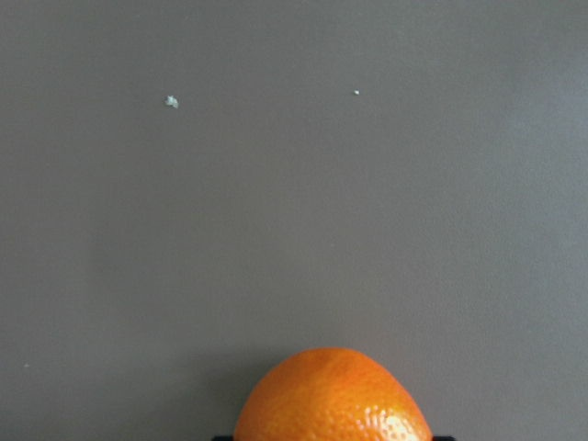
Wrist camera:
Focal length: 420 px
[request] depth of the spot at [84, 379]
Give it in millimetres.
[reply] 194 mm
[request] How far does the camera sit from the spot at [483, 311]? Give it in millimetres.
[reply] 191 mm
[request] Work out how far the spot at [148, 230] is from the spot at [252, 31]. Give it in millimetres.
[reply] 104 mm
